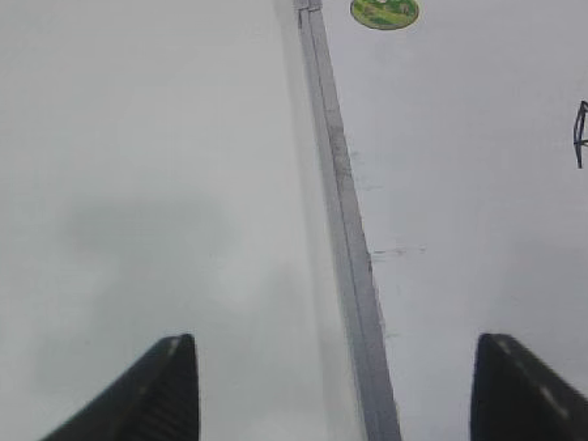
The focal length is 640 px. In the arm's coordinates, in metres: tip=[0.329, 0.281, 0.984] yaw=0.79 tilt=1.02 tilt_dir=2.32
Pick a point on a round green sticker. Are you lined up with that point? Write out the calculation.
Round green sticker: at (382, 9)
Where the gripper would land, going straight down: below the picture
Error right in the picture ≈ 0.056 m
Error up in the picture ≈ 0.387 m
Picture right, in the arm's axes = (cos(yaw), sin(yaw)) = (cos(0.79), sin(0.79)) = (0.704, 0.710)
Picture up, in the arm's axes = (-sin(yaw), cos(yaw)) = (-0.710, 0.704)
Move = error right · picture right + error up · picture up = 0.056 · (0.704, 0.710) + 0.387 · (-0.710, 0.704) = (-0.235, 0.312) m
Target = tip + move = (0.329, 0.281) + (-0.235, 0.312) = (0.094, 0.593) m
Distance to move = √((-0.235)² + 0.312²) = 0.391 m
Lined up (within 0.02 m)? 0.391 ≥ 0.02, so no
